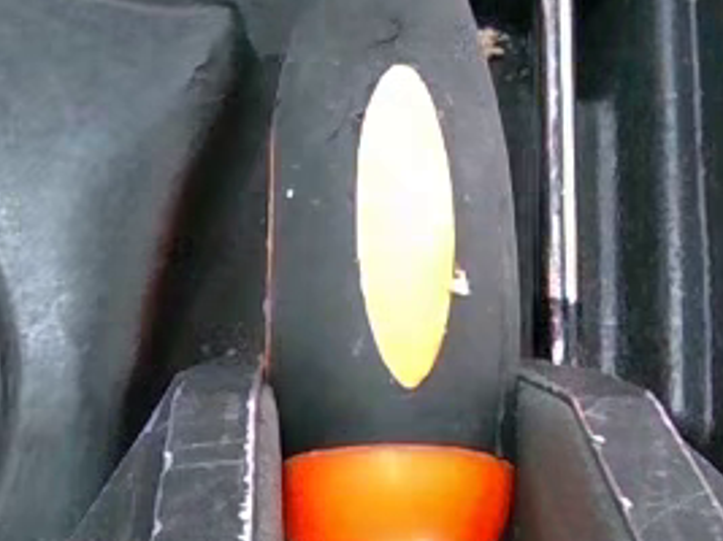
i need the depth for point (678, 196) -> 12.3 cm
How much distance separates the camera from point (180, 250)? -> 10.7 cm
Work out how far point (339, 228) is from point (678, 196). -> 5.1 cm
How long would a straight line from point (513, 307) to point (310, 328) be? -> 1.8 cm
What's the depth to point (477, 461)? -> 8.6 cm
